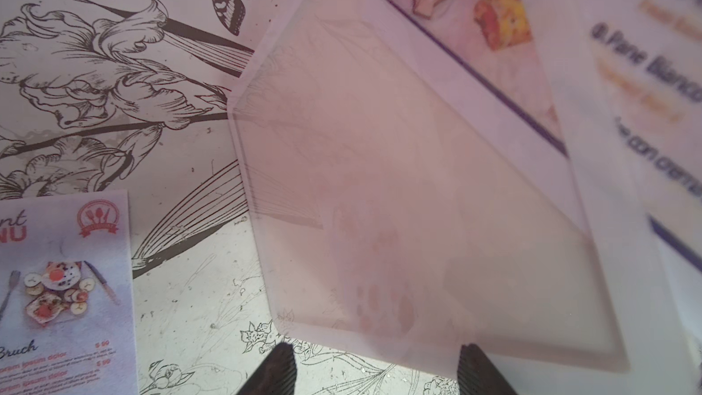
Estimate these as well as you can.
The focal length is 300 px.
How far left or right should I steer the arm to line up with the pale Special Menu at (51,345)? Use a full sentence. The side offset from the fingertips to the pale Special Menu at (51,345) works out to 188 millimeters left.
Estimate the distance from the camera to the pale Special Menu at (51,345). Use a full sentence. From the look of it, the pale Special Menu at (51,345) is 172 millimeters from the camera.
